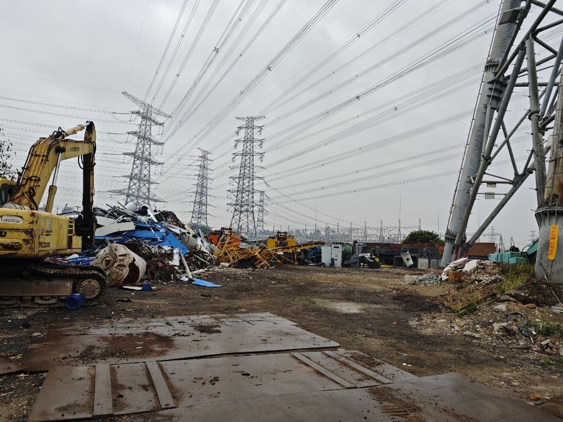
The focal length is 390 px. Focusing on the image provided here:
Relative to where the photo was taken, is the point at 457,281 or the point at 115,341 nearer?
the point at 115,341

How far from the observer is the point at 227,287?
45.5ft

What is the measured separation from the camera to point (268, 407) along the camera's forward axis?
3771 millimetres

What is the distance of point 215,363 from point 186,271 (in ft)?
35.2

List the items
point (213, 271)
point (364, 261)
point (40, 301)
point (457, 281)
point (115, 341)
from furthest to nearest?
point (364, 261) → point (213, 271) → point (457, 281) → point (40, 301) → point (115, 341)

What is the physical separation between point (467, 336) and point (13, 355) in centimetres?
750

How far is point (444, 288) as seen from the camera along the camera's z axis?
13.2 m

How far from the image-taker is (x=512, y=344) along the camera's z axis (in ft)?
22.1

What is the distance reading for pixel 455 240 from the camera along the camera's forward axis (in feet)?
60.2

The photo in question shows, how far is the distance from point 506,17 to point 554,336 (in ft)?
46.7

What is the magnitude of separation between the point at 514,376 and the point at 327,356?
256cm

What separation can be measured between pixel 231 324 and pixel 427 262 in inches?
946

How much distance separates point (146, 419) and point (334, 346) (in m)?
3.50

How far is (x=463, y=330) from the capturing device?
25.2 ft

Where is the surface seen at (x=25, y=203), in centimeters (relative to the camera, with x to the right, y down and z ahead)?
(-568, -18, 855)

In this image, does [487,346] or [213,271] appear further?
[213,271]

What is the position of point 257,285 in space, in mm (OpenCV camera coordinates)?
(-914, 2876, 14812)

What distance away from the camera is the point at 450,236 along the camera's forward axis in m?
18.7

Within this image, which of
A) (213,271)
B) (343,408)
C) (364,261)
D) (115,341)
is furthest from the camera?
(364,261)

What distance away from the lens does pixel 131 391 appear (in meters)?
3.95

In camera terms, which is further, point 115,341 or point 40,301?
point 40,301

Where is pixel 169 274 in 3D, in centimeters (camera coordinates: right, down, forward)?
(-423, 238, 1452)

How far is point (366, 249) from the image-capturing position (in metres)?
33.4
